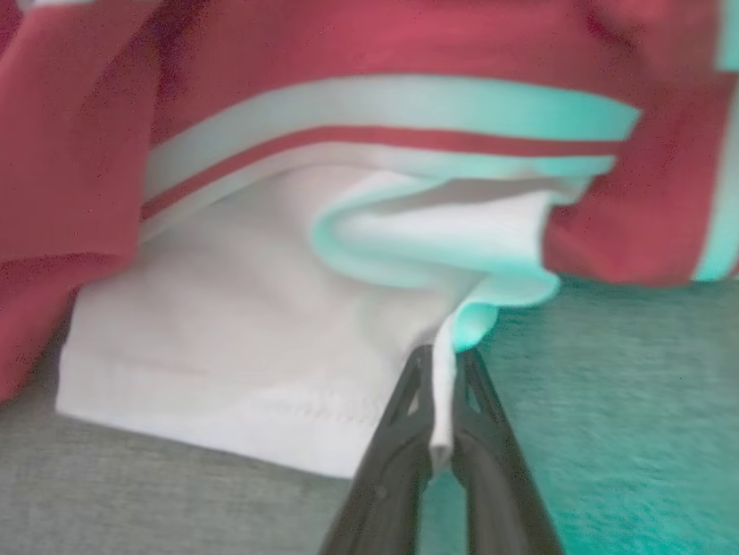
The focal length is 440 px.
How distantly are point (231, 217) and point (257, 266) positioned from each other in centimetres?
1.4

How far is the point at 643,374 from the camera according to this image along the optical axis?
0.088m

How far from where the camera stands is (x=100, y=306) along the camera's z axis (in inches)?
5.02

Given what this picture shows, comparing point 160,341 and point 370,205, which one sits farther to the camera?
point 160,341

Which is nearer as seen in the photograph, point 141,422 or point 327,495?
point 327,495

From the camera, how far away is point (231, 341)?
0.116 metres

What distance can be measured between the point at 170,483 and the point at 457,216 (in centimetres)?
9.6

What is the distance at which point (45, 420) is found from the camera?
0.431 ft

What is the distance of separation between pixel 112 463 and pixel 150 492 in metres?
0.015

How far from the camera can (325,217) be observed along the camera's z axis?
9.5cm

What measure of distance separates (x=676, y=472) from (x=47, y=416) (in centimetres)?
16.2

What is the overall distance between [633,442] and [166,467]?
11.2cm

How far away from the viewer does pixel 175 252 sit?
0.124 metres

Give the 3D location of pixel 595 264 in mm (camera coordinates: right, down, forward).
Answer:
(46, -3, 85)

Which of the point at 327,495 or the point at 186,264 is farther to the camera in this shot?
the point at 186,264

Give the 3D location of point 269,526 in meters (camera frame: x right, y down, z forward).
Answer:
(-0.023, 0.057, 0.100)

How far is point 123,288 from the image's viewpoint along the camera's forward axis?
0.127 metres

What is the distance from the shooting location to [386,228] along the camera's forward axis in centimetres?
9.0

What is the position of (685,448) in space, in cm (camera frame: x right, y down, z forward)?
(6.6, 3.5, 8.0)

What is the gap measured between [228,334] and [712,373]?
4.51 inches

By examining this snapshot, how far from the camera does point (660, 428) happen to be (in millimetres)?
83
